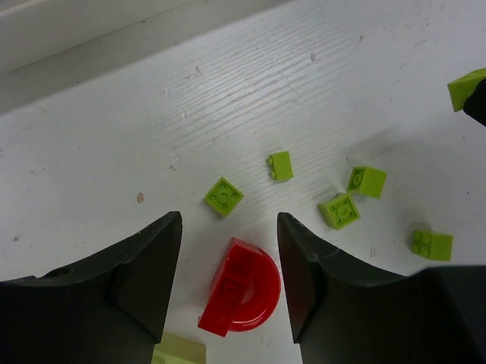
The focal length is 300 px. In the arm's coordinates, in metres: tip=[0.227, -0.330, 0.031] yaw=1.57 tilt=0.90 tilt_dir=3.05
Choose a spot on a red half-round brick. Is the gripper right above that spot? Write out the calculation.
Red half-round brick: at (242, 288)
Spot straight below the gripper: (231, 215)
Gap right in the picture ≈ 0.005 m
Gap up in the picture ≈ -0.038 m
Picture right, in the arm's axes = (cos(yaw), sin(yaw)) = (cos(1.57), sin(1.57)) = (0.001, 1.000)
Picture up, in the arm's axes = (-sin(yaw), cos(yaw)) = (-1.000, 0.001)
Move = gap right × picture right + gap up × picture up = 0.005 × (0.001, 1.000) + (-0.038) × (-1.000, 0.001) = (0.038, 0.005) m
Target = tip + move = (0.227, -0.330) + (0.038, 0.005) = (0.265, -0.325) m
Length of the move = √(0.038² + 0.005²) = 0.038 m
Lined up (within 0.02 m)? 0.038 ≥ 0.02, so no
